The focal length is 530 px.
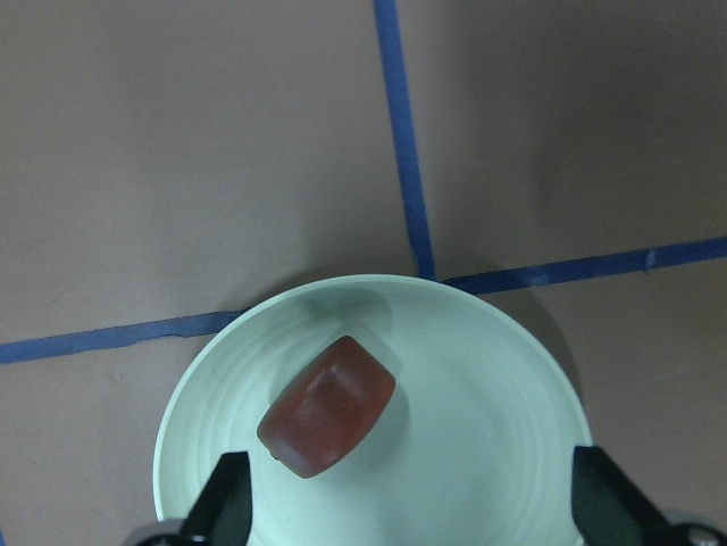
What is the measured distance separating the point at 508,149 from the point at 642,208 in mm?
64

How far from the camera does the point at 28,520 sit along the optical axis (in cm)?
24.5

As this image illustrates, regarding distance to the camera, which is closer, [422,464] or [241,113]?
[241,113]

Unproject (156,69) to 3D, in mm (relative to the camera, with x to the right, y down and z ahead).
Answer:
(-85, -83, 212)

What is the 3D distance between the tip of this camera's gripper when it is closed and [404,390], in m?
0.073

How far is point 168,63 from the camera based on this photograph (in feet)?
0.694

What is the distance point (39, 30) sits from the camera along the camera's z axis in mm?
209

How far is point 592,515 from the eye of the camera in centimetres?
13.4

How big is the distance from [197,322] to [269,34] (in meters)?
0.123

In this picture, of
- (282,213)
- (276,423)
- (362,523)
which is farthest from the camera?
(362,523)

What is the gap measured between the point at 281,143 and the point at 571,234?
129 mm

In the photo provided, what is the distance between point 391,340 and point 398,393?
2.5 centimetres

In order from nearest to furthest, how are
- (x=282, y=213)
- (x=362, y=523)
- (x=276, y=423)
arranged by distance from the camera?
(x=276, y=423)
(x=282, y=213)
(x=362, y=523)

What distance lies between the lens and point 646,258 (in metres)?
0.229

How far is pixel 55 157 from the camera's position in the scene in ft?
0.712

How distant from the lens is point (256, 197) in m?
0.221

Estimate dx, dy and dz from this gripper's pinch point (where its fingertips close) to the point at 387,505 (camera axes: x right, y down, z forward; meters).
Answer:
(-0.003, 0.049, 0.082)

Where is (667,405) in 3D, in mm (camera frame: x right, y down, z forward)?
(138, 60, 241)

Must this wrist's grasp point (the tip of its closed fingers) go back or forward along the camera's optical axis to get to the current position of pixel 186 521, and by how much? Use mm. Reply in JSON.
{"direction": "back", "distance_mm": 48}

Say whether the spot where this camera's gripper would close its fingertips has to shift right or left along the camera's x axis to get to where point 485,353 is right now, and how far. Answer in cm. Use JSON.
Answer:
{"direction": "right", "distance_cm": 3.8}

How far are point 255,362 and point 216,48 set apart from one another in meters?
0.128

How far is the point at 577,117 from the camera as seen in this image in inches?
8.59

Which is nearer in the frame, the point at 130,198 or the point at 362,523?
the point at 130,198

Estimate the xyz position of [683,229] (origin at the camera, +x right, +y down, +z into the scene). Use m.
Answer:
(0.137, -0.020, 0.227)

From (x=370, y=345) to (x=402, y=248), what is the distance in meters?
0.044

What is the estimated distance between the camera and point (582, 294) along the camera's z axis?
231mm

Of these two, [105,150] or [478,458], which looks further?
[478,458]
